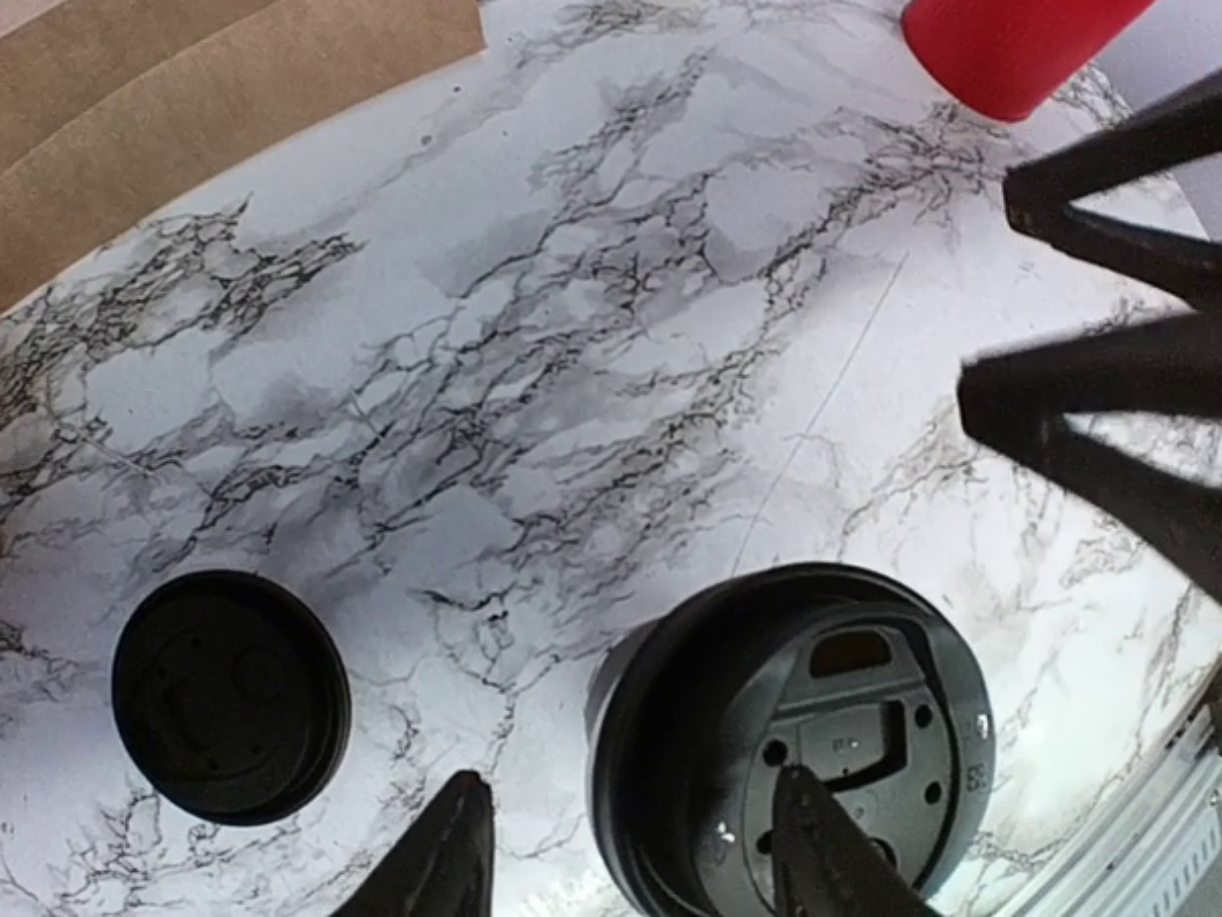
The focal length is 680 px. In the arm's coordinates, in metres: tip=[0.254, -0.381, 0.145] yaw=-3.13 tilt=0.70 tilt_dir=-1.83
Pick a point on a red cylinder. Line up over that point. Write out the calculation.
Red cylinder: pixel (1006, 21)
Where the gripper would land: (610, 774)
Offset right in the picture ≈ 0.228 m
Offset up in the picture ≈ 0.312 m
Picture right, in the arm's axes = (cos(yaw), sin(yaw)) = (cos(-3.13), sin(-3.13)) = (-1.000, -0.012)
Picture up, in the arm's axes = (-sin(yaw), cos(yaw)) = (0.012, -1.000)
Move = offset right × picture right + offset up × picture up = 0.228 × (-1.000, -0.012) + 0.312 × (0.012, -1.000) = (-0.224, -0.315) m
New position = tip + move = (0.254, -0.381) + (-0.224, -0.315) = (0.030, -0.696) m
Distance to move = √((-0.224)² + (-0.315)²) = 0.387 m
Already lined up (within 0.02 m)? 0.387 ≥ 0.02, so no
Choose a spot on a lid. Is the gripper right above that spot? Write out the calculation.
Lid: pixel (233, 705)
Where the gripper would land: (610, 774)
Offset right in the picture ≈ -0.102 m
Offset up in the picture ≈ -0.006 m, after correcting for the viewing angle (in raw pixels, the point is above the landing spot)
Picture right, in the arm's axes = (cos(yaw), sin(yaw)) = (cos(-3.13), sin(-3.13)) = (-1.000, -0.012)
Picture up, in the arm's axes = (-sin(yaw), cos(yaw)) = (0.012, -1.000)
Move = offset right × picture right + offset up × picture up = -0.102 × (-1.000, -0.012) + (-0.006) × (0.012, -1.000) = (0.102, 0.007) m
New position = tip + move = (0.254, -0.381) + (0.102, 0.007) = (0.356, -0.374) m
Distance to move = √(0.102² + 0.007²) = 0.102 m
Lined up (within 0.02 m)? 0.102 ≥ 0.02, so no
